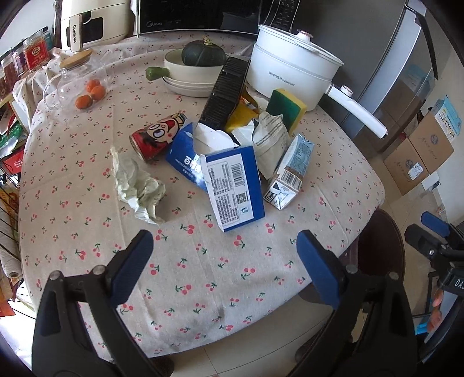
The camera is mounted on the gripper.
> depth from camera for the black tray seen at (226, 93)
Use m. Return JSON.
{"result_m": 0.19}
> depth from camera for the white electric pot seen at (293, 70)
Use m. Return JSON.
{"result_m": 0.31}
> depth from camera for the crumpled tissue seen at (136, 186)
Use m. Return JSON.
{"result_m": 0.19}
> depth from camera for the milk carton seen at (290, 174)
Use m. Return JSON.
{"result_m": 0.21}
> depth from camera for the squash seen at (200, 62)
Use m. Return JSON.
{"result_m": 0.30}
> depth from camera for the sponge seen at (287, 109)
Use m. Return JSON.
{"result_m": 0.26}
